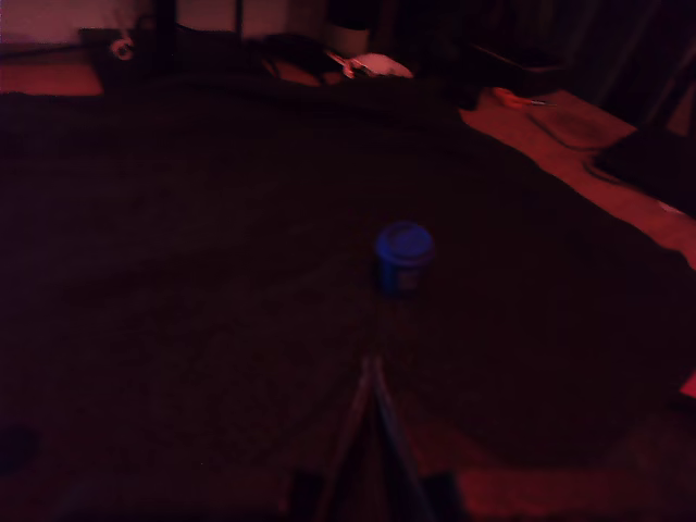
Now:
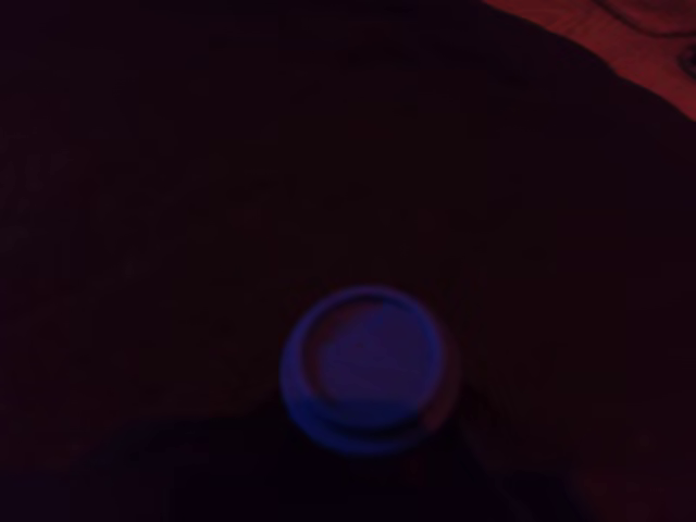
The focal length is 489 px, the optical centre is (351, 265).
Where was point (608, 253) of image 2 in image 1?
[510, 245]
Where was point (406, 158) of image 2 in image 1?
[418, 199]
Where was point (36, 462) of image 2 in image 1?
[282, 280]
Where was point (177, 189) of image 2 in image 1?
[316, 202]
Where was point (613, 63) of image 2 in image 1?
[542, 163]
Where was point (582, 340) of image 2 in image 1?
[489, 273]
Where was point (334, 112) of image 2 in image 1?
[384, 176]
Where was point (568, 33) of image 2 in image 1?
[518, 145]
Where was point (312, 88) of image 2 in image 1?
[374, 165]
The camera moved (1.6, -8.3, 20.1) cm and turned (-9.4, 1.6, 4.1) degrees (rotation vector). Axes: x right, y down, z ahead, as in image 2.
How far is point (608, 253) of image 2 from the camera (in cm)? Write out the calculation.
In image 1: (510, 245)
Lens distortion: small
Without the rotation = (510, 245) rotated by (9.4, -1.6, -4.1) degrees = (494, 153)
Shift in x = 494 - 608 = -114 px
Pixels from centre = 494 - 351 = 143 px
Depth = (focal length * move right - pixels from centre * move ahead) / shift = (489 * 1.6 - 143 * 20.1) / (-114) = (782.4 - 2874.3) / (-114) = -2091.9 / (-114) = 18.4 cm
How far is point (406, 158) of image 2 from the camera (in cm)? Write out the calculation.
In image 1: (418, 199)
Lens distortion: small
Without the rotation = (418, 199) rotated by (9.4, -1.6, -4.1) degrees = (398, 111)
Shift in y = 111 - 158 = -47 px
Pixels from centre = 111 - 265 = -154 px
Depth = (focal length * move down - pixels from centre * move ahead) / shift = (489 * (-8.3) - (-154) * 20.1) / (-47) = (-4058.7 - (-3095.4)) / (-47) = -963.3 / (-47) = 20.5 cm
